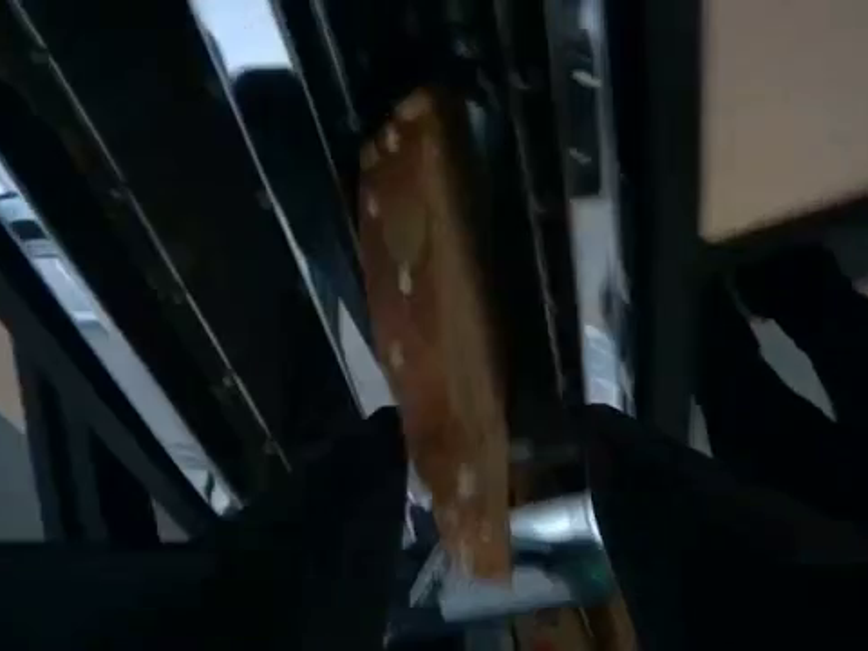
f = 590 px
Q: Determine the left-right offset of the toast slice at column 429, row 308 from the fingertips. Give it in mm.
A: left by 14 mm
